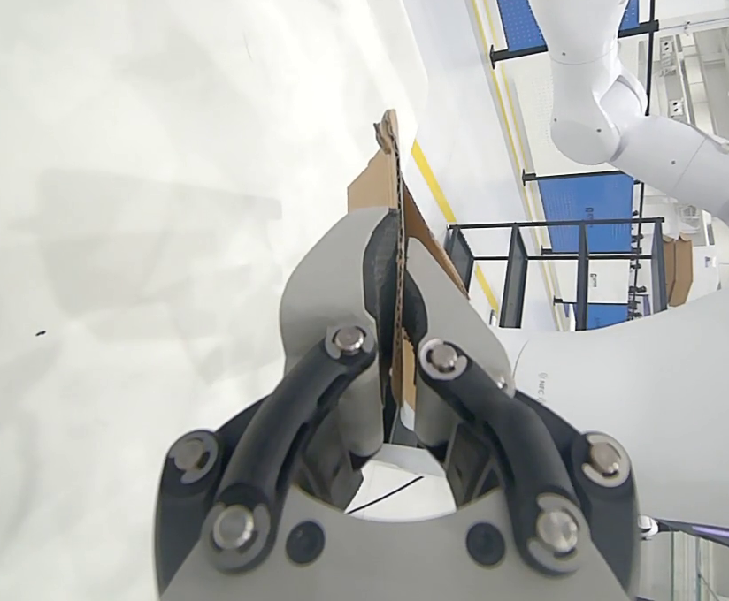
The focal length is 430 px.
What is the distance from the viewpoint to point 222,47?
1.022 feet

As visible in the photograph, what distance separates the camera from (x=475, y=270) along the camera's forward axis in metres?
2.82

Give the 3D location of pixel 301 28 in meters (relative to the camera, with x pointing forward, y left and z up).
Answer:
(0.389, 0.064, 0.266)

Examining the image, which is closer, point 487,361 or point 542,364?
point 487,361

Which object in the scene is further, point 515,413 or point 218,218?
point 218,218

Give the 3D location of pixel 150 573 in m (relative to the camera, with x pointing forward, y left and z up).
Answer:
(0.297, 0.138, -0.176)

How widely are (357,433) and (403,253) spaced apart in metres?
0.05

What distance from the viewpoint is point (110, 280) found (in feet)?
0.85

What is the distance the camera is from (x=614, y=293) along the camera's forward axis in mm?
3931

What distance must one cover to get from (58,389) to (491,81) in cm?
356.5

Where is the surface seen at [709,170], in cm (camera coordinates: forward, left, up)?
(47.3, -43.6, 16.1)

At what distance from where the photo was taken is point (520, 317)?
2.15 metres

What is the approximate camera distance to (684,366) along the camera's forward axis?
40.8cm

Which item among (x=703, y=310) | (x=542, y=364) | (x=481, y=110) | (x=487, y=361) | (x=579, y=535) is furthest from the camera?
(x=481, y=110)

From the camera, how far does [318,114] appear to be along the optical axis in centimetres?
42.6

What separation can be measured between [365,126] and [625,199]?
4021 mm

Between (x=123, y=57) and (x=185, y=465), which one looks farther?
(x=123, y=57)

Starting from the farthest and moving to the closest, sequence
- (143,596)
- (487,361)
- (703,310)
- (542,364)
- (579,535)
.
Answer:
(542,364)
(703,310)
(143,596)
(487,361)
(579,535)

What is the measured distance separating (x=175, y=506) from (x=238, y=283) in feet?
0.96

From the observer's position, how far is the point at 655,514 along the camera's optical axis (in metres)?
0.44

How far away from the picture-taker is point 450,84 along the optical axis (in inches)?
94.41

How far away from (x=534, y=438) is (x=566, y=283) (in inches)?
190.27
